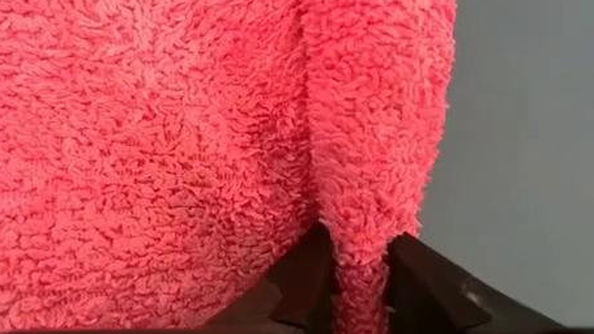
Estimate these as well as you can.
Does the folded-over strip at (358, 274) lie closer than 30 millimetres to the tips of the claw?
Yep
